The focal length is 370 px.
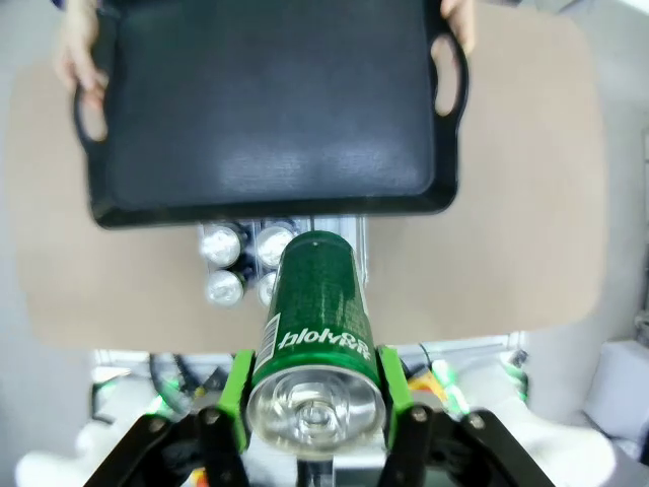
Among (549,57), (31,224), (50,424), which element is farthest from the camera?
(50,424)

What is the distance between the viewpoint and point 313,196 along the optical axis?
369 mm

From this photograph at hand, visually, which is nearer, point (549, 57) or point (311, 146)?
point (311, 146)

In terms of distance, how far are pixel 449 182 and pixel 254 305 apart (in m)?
0.38

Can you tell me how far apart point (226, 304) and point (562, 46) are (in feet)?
2.38

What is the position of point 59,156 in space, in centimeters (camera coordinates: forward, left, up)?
(54.1, 49.1, 17.7)

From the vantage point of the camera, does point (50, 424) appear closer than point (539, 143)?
No

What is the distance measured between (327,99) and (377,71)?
0.06 meters

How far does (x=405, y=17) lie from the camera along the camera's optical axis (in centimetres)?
33.0

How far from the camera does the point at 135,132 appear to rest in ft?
1.17

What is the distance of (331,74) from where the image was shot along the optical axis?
13.56 inches

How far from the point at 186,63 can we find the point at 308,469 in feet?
2.60

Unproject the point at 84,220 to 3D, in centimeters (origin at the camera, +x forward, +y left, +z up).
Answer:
(56.5, 43.3, 5.7)

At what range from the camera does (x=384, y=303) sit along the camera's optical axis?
595 millimetres

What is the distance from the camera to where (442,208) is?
350mm

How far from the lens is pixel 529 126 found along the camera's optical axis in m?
0.54

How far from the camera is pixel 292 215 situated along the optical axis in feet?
1.21

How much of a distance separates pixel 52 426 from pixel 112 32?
2.21 metres

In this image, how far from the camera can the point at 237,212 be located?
14.59 inches

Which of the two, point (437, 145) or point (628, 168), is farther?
point (628, 168)

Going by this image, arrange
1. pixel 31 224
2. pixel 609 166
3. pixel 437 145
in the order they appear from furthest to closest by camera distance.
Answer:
pixel 609 166, pixel 31 224, pixel 437 145

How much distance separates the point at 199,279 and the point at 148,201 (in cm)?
23.8

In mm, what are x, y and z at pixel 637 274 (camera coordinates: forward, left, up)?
(1536, -1747, -122)
